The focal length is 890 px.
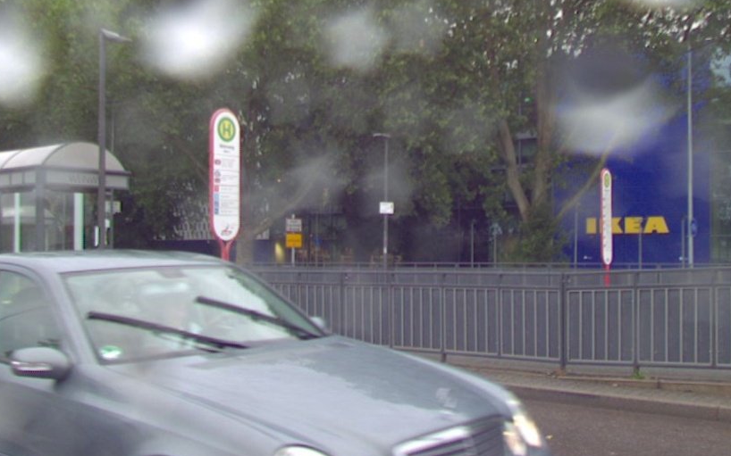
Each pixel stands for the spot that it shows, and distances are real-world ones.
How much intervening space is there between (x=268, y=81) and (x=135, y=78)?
20.7 feet

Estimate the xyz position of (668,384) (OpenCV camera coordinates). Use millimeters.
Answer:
(2619, 1316, 7737)

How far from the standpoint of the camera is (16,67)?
43074 millimetres

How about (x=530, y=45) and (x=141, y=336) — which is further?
(x=530, y=45)

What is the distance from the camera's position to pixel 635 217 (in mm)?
59484

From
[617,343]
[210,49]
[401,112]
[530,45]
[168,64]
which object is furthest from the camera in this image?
[168,64]

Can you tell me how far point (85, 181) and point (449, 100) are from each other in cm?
1825

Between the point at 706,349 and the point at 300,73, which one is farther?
the point at 300,73

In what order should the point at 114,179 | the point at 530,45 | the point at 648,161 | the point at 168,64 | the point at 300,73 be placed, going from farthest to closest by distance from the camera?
the point at 648,161 → the point at 300,73 → the point at 168,64 → the point at 530,45 → the point at 114,179

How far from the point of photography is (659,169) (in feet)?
192

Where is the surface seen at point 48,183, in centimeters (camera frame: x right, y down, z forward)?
(-536, -73, 1498)

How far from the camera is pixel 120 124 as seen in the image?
5029 cm

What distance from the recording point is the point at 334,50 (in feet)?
114

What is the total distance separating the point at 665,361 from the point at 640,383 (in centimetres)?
30

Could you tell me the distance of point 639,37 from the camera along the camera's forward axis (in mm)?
27882

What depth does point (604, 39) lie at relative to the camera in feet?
94.1

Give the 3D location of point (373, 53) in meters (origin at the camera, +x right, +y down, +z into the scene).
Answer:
(0.30, -6.67, 34.92)

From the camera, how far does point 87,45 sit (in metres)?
42.3

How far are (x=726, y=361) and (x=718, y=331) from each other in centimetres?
26

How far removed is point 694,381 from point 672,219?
53.0 m

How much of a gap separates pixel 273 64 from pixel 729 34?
21.0 meters

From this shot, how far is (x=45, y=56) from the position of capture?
38591 millimetres

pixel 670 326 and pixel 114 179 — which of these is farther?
pixel 114 179
